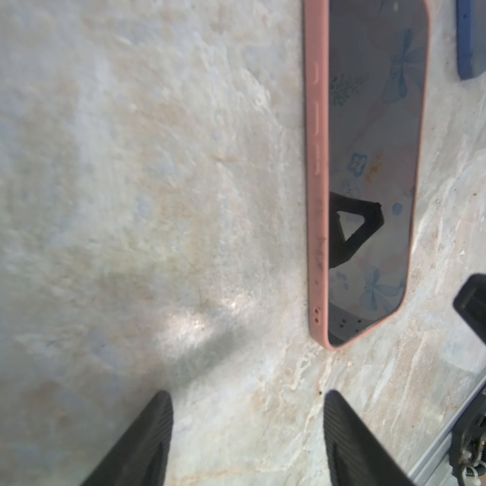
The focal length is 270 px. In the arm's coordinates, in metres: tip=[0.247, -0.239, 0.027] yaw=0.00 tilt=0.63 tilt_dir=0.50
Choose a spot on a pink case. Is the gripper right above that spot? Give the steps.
Pink case: pixel (317, 248)
Spot straight below the gripper: (220, 378)
Error right in the image ≈ 0.045 m
Error up in the image ≈ 0.046 m
Image right, in the arm's axes = (cos(yaw), sin(yaw)) = (cos(0.00), sin(0.00)) = (1.000, 0.000)
Image up, in the arm's axes = (-sin(yaw), cos(yaw)) = (0.000, 1.000)
Move = error right × image right + error up × image up = 0.045 × (1.000, 0.000) + 0.046 × (0.000, 1.000) = (0.045, 0.046) m
Goal = tip + move = (0.247, -0.239) + (0.045, 0.046) = (0.292, -0.193) m
Length of the move = √(0.045² + 0.046²) = 0.064 m
Lined up (within 0.02 m)? 0.064 ≥ 0.02, so no
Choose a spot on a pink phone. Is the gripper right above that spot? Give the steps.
Pink phone: pixel (366, 37)
Spot straight below the gripper: (220, 378)
Error right in the image ≈ 0.067 m
Error up in the image ≈ 0.129 m
Image right, in the arm's axes = (cos(yaw), sin(yaw)) = (cos(0.00), sin(0.00)) = (1.000, 0.000)
Image up, in the arm's axes = (-sin(yaw), cos(yaw)) = (0.000, 1.000)
Move = error right × image right + error up × image up = 0.067 × (1.000, 0.000) + 0.129 × (0.000, 1.000) = (0.067, 0.129) m
Goal = tip + move = (0.247, -0.239) + (0.067, 0.129) = (0.314, -0.110) m
Length of the move = √(0.067² + 0.129²) = 0.145 m
Lined up (within 0.02 m)? 0.145 ≥ 0.02, so no
